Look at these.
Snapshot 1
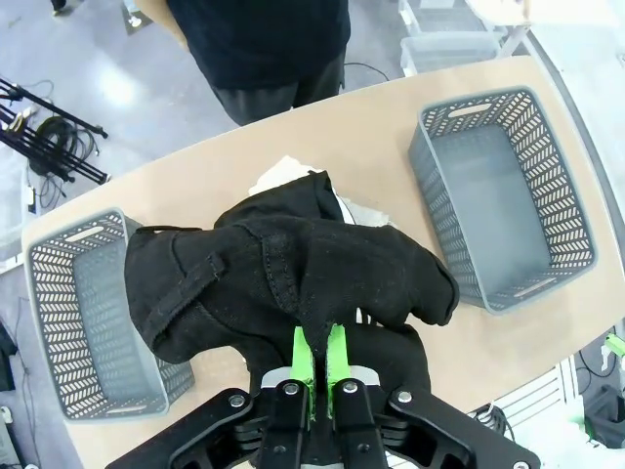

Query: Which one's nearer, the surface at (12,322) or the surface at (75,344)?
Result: The surface at (75,344)
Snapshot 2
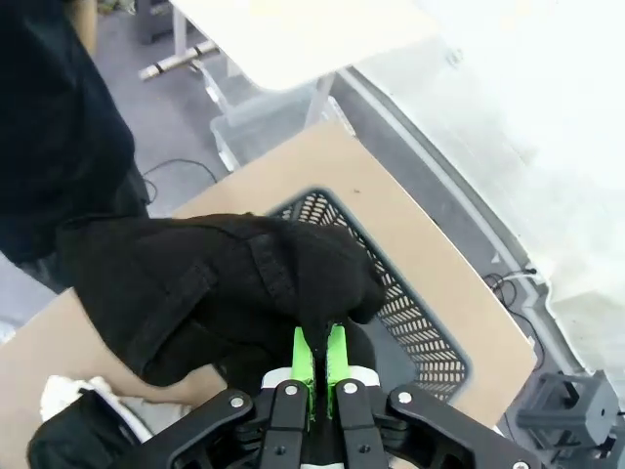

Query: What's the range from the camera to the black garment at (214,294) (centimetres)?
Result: 13.7 centimetres
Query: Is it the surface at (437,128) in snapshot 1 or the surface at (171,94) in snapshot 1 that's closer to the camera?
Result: The surface at (437,128) in snapshot 1
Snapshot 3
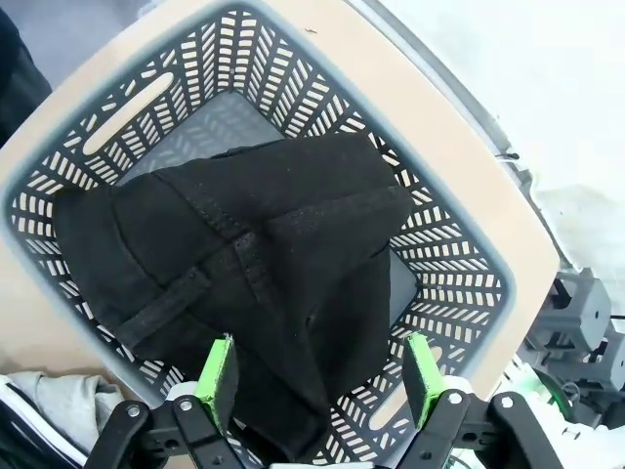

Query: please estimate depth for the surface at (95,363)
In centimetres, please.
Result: 26.5 centimetres
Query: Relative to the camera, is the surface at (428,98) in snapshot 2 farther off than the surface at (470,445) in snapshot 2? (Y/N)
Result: Y
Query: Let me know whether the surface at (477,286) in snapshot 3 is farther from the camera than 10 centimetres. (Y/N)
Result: Y
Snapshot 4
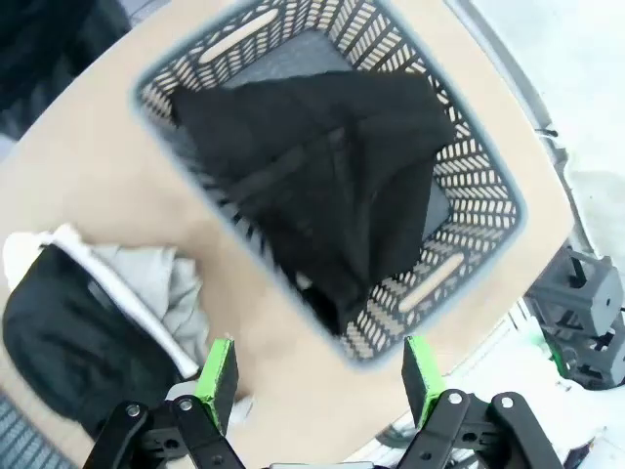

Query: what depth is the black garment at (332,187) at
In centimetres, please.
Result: 24.9 centimetres
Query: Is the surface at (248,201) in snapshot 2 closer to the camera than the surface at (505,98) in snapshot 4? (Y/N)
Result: N
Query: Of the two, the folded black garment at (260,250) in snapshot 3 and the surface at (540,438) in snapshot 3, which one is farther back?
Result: The folded black garment at (260,250) in snapshot 3
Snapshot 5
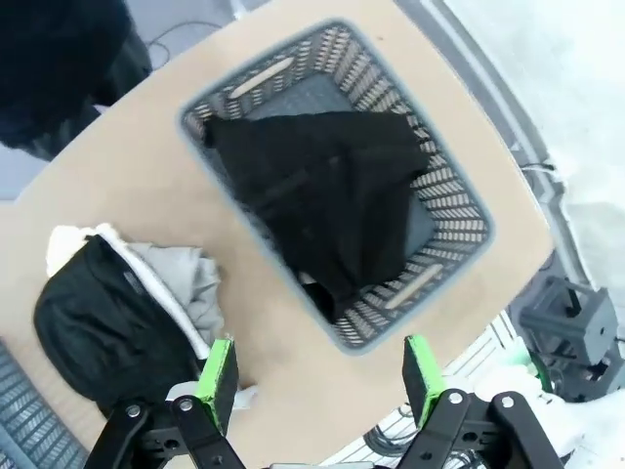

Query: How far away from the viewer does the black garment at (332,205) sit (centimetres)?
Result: 32.8 centimetres
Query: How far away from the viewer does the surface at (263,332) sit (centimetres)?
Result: 45.1 centimetres
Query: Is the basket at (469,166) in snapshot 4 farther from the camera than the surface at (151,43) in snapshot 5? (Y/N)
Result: N
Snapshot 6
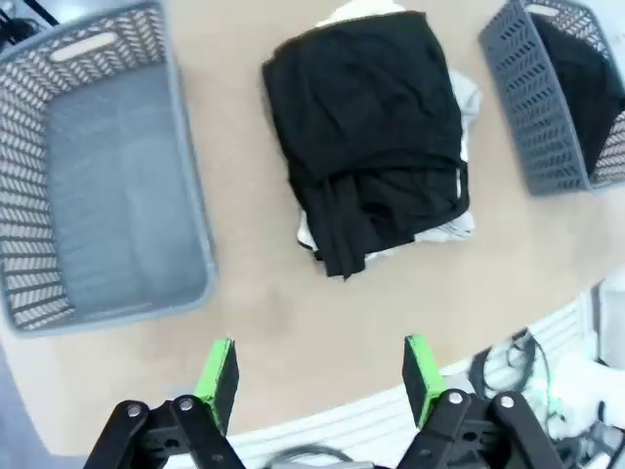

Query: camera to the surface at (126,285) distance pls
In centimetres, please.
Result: 37.0 centimetres
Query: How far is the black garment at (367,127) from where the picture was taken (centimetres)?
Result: 35.6 centimetres
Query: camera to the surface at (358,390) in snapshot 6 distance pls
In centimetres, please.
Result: 41.3 centimetres
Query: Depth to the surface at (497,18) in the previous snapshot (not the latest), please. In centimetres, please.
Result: 121.4 centimetres
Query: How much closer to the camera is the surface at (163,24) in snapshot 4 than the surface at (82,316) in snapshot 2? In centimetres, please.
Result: 8.6 centimetres
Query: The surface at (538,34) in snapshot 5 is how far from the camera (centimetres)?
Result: 108.1 centimetres
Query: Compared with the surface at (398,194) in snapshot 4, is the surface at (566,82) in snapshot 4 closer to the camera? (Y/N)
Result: N
